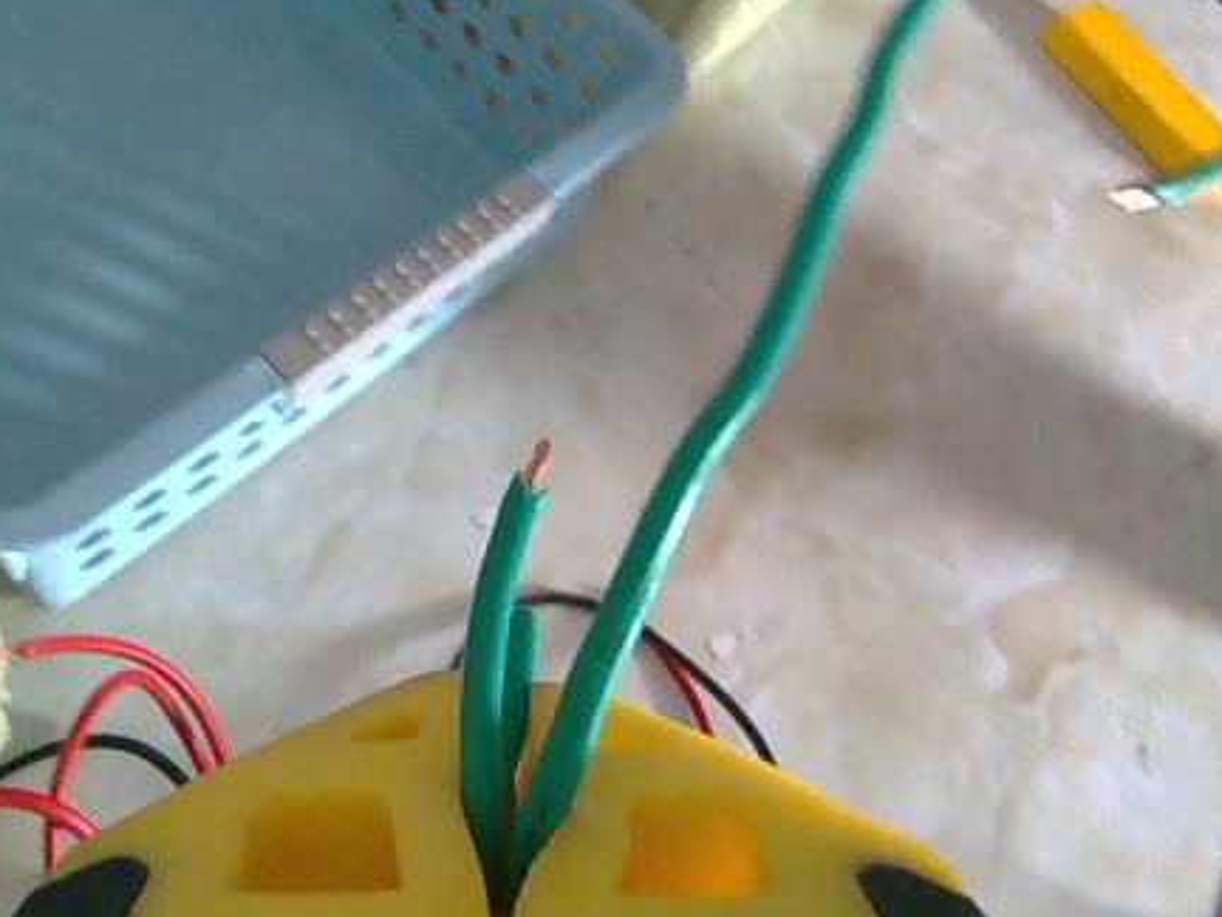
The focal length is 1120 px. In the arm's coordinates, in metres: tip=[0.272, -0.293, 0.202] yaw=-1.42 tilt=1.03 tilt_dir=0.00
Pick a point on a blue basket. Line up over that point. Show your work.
Blue basket: at (97, 75)
Going straight down, the gripper lands at: (500, 747)
Gap right in the image ≈ -0.087 m
Gap up in the image ≈ 0.234 m
Image right, in the arm's axes = (cos(yaw), sin(yaw)) = (cos(-1.42), sin(-1.42)) = (0.150, -0.989)
Image up, in the arm's axes = (-sin(yaw), cos(yaw)) = (0.989, 0.150)
Move = gap right × image right + gap up × image up = -0.087 × (0.150, -0.989) + 0.234 × (0.989, 0.150) = (0.218, 0.121) m
Goal = tip + move = (0.272, -0.293) + (0.218, 0.121) = (0.490, -0.172) m
Distance to move = √(0.218² + 0.121²) = 0.249 m
Lined up before moving (within 0.02 m)? 0.249 ≥ 0.02, so no
